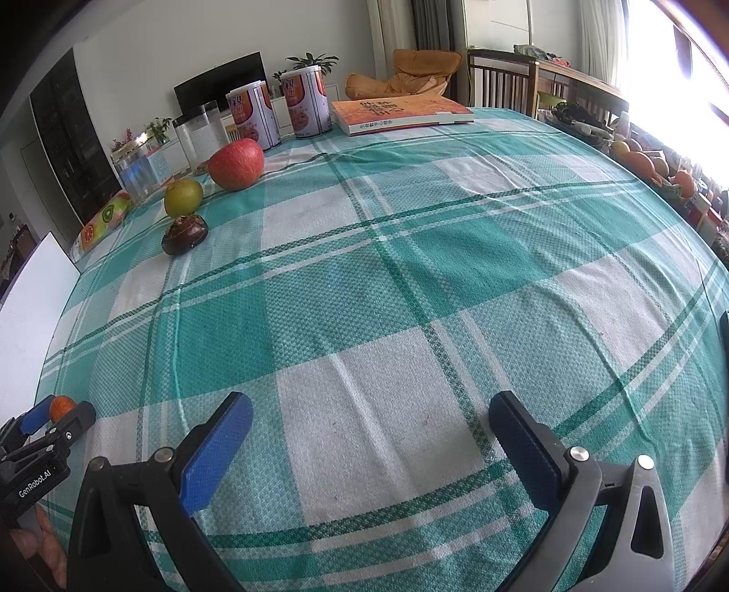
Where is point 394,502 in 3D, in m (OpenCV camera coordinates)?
(0.010, 0.073, 0.090)

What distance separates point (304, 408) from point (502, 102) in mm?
2270

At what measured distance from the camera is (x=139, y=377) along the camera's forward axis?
0.137 meters

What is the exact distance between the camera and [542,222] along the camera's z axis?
0.180 m

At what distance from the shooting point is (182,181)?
9.56 inches

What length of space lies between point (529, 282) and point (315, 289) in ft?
0.418

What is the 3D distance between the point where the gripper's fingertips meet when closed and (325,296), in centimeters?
6.1

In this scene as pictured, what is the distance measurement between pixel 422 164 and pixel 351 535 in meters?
0.297

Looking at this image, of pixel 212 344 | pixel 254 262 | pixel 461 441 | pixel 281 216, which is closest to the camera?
pixel 461 441

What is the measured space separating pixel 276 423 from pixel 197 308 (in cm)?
10.7

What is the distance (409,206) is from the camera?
0.206m

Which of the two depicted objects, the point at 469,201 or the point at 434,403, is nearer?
the point at 434,403

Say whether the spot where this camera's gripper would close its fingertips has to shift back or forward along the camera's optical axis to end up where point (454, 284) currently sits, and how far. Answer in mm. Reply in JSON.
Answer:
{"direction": "forward", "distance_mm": 23}

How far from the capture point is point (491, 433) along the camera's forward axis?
0.101 m

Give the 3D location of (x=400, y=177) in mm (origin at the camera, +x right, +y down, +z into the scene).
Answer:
(29, -125, 237)

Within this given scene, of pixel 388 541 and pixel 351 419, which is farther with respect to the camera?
pixel 351 419

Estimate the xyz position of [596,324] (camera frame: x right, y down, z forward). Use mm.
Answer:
(131, 7, 122)

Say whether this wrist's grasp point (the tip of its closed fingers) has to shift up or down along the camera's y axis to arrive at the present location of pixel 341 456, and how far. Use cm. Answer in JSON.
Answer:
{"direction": "down", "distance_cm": 2.2}

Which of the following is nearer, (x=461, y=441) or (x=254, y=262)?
(x=461, y=441)

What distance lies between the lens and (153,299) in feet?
0.599

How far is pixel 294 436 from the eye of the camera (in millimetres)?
111

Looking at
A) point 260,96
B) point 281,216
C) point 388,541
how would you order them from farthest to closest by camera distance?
1. point 260,96
2. point 281,216
3. point 388,541

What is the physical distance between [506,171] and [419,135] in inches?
5.67

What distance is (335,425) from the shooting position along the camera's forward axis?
0.113 metres

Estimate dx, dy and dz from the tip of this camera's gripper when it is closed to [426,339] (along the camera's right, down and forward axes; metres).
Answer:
(0.027, -0.024, 0.005)

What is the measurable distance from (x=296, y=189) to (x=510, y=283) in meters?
0.213

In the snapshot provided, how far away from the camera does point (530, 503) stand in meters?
0.079
